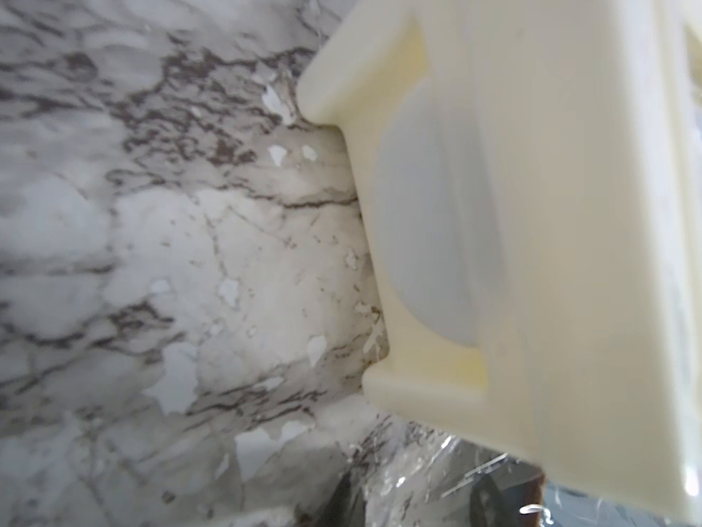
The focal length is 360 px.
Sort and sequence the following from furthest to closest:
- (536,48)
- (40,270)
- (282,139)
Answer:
(282,139)
(40,270)
(536,48)

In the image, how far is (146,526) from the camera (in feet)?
0.24

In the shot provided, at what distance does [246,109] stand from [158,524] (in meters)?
0.09

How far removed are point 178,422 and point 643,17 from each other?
9.8 centimetres

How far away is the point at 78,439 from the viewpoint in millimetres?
70

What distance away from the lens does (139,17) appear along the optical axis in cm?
8.4

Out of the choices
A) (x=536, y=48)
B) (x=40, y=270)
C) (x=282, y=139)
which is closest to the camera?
(x=536, y=48)

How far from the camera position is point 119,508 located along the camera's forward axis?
7.2 cm

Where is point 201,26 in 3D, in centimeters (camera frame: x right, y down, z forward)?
(-3.2, -5.0, 9.1)

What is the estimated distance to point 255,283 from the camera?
0.09m

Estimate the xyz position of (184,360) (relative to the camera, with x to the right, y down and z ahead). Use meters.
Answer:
(-0.033, 0.019, 0.080)

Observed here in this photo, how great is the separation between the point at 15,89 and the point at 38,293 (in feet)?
0.11

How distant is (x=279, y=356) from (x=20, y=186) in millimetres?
54

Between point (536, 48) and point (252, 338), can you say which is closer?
point (536, 48)

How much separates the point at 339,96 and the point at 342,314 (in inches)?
2.04

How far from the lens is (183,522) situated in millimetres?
76

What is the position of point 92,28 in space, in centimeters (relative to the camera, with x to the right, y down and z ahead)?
(-4.8, -4.1, 8.0)

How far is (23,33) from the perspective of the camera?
75mm

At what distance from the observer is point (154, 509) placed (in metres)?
0.07

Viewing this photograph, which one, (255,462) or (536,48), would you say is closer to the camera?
(536,48)

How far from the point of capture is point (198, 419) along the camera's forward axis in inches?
3.15

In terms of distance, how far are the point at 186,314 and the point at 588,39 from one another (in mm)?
82

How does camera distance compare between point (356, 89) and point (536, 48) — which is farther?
point (356, 89)
